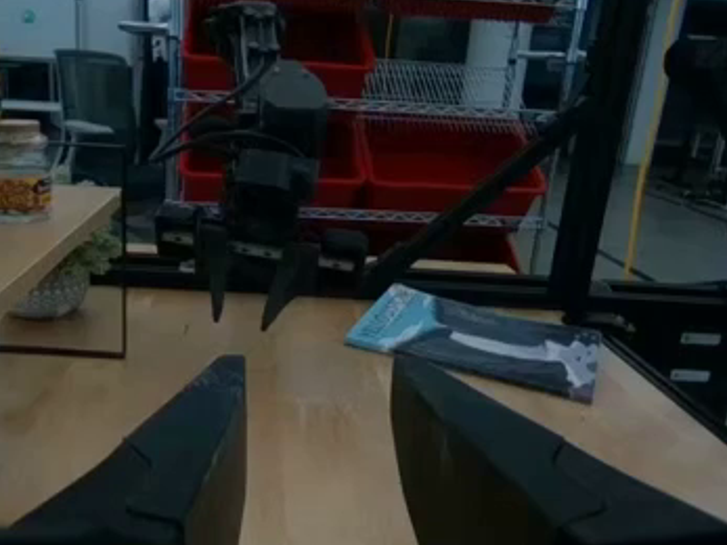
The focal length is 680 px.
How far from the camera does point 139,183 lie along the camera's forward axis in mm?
3056

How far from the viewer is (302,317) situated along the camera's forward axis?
0.687 meters

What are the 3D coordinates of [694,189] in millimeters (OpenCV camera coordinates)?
(2083, -527, 4650)

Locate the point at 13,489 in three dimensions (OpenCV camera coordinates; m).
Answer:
(-0.200, 0.125, 0.363)

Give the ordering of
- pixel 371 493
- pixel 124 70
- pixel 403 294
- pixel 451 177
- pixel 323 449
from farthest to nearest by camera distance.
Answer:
pixel 124 70 > pixel 451 177 > pixel 403 294 > pixel 323 449 > pixel 371 493

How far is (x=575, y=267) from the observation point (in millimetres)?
821

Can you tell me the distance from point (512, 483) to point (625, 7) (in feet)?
2.505

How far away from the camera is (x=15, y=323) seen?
1.918ft

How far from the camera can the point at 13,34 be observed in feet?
14.093

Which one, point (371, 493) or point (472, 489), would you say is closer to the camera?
point (472, 489)

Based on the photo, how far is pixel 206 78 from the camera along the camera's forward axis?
1918 millimetres

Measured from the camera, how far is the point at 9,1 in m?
4.241

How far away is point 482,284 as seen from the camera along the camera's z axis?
2.714ft

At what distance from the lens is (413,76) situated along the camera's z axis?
87.13 inches

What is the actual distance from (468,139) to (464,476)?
2.222 metres

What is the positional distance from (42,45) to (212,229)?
456.8 cm

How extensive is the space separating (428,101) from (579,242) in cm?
149.9

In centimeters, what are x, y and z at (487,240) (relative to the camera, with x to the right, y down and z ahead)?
(36.9, -9.9, 215.6)

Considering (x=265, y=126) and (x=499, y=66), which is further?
(x=499, y=66)

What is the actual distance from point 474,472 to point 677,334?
84.4 centimetres

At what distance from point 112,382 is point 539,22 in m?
1.777

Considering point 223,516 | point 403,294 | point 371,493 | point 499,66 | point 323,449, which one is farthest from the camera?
point 499,66

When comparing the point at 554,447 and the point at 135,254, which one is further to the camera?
the point at 135,254
